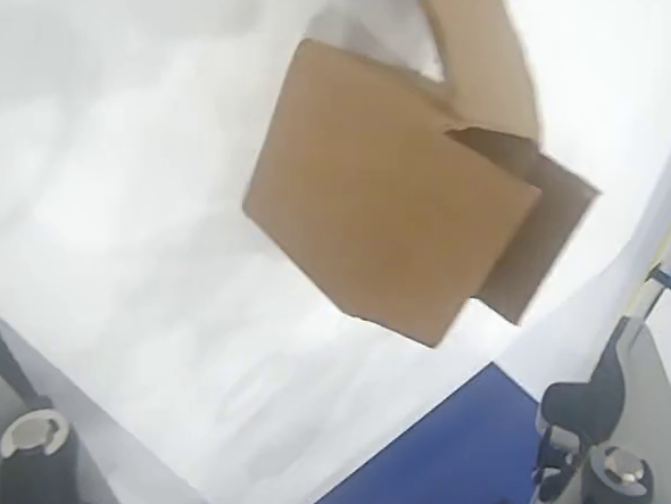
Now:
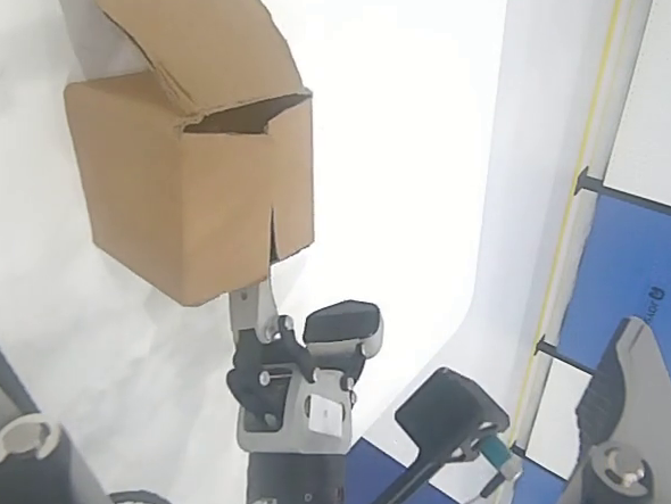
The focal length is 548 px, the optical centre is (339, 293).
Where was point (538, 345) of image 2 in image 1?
[652, 271]
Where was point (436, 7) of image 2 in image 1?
out of view
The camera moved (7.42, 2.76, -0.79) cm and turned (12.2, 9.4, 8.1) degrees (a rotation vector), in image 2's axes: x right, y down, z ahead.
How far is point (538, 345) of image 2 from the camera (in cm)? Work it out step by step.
Same point in image 1: (652, 271)
Lens distortion: small
Without the rotation = (652, 271) rotated by (-12.2, -9.4, -8.1) degrees = (546, 351)
Shift in x = 546 - 538 = 8 px, too small to triangulate
Estimated depth ≈ 421.1 cm
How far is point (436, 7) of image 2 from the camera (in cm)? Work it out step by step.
Same point in image 1: out of view, so can't triangulate
Estimated depth ≈ 42.6 cm
